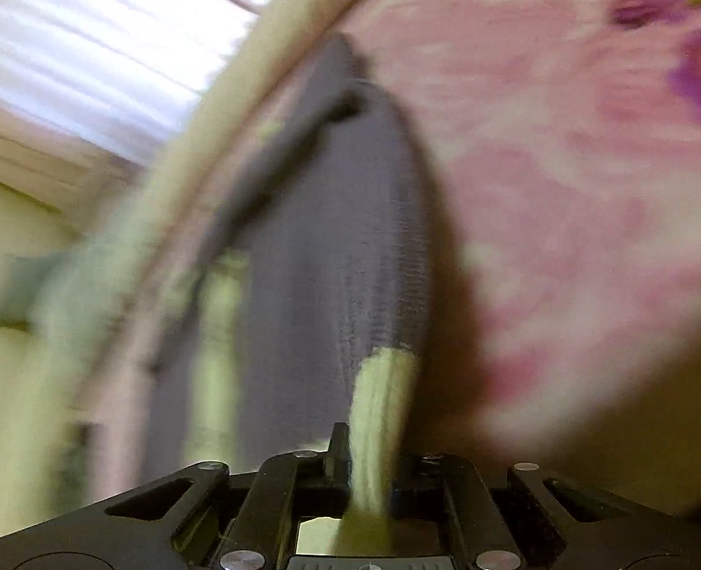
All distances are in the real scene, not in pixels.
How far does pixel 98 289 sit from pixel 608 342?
45.80 inches

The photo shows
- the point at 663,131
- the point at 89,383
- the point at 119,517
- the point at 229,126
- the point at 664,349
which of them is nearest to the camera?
the point at 119,517

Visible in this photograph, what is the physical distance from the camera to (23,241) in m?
1.720

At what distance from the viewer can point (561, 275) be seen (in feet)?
0.491

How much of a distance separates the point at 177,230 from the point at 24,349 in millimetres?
1184

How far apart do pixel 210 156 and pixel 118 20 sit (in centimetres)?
137.9

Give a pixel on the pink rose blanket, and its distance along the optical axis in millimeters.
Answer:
(603,208), 145 millimeters

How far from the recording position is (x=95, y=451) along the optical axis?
0.842 meters

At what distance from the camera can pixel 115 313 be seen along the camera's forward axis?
97.4 centimetres

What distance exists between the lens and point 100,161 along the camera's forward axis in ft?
5.967

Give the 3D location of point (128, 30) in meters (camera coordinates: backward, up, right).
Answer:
(-1.498, 1.136, -0.967)

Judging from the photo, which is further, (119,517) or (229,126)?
(229,126)

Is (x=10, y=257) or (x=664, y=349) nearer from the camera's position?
(x=664, y=349)

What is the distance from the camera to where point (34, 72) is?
4.850 ft

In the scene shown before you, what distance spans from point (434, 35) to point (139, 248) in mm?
777

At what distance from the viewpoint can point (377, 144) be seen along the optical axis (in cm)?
23.5

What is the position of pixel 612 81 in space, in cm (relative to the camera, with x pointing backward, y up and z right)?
(-16.3, 9.9, 12.0)

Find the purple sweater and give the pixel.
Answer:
(329,254)

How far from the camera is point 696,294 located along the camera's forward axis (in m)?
0.104
